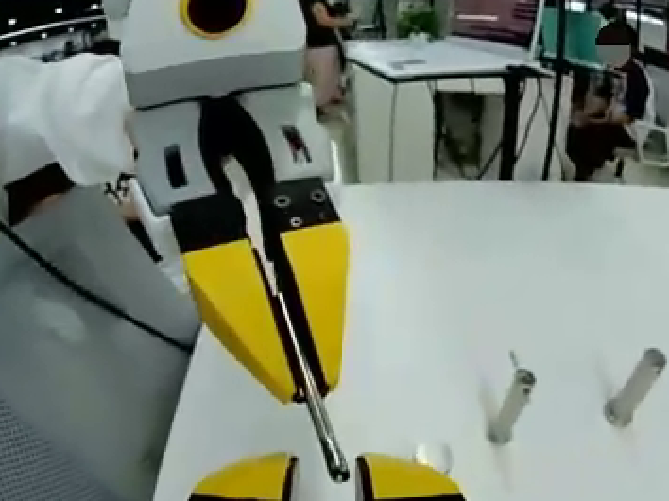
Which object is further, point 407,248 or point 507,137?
point 507,137

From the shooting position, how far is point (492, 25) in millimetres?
615

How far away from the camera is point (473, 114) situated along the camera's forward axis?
6.976ft

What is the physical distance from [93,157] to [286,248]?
20.0 centimetres

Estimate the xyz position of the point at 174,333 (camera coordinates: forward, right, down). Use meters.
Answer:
(0.323, -0.138, 0.071)

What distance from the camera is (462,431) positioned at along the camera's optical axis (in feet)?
0.796

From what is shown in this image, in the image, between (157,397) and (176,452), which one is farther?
(157,397)

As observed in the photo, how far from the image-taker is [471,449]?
23.0 cm

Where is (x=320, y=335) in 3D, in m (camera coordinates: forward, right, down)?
(0.103, -0.004, 0.022)

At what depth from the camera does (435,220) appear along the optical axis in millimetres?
483

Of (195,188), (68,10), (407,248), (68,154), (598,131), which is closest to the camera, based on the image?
(195,188)

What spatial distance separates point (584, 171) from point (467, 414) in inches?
91.69

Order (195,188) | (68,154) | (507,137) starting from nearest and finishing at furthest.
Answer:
(195,188) → (68,154) → (507,137)

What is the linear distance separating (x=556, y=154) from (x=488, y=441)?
2103 mm

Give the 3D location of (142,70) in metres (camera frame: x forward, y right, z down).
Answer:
(0.133, -0.073, -0.072)

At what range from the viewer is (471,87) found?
1.812 meters

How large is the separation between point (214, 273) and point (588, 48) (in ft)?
6.306

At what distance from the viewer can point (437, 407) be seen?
0.261 meters

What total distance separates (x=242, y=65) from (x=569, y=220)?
1.578ft

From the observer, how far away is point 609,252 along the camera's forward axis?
0.408 m

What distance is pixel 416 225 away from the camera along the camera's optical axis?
474 millimetres

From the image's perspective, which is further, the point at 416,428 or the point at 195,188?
the point at 416,428

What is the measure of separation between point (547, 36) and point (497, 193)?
1573 millimetres
